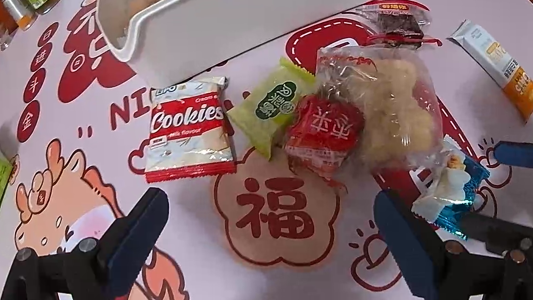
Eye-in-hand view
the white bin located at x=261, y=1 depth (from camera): 0.19 metres
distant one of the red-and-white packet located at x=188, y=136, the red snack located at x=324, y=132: the red-and-white packet
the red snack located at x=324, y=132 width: 0.04 metres
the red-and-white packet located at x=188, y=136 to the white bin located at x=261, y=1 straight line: 0.12 metres
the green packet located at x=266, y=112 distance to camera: 0.18 metres
